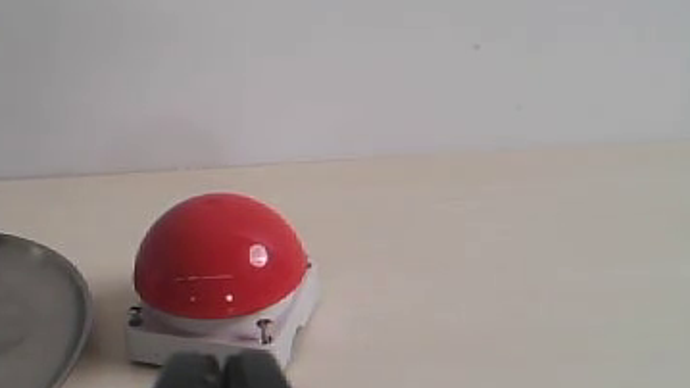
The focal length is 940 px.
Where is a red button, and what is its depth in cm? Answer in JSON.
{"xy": [221, 254], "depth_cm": 46.5}
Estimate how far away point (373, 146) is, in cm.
69.6
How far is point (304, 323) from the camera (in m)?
0.506
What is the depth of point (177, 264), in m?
0.470
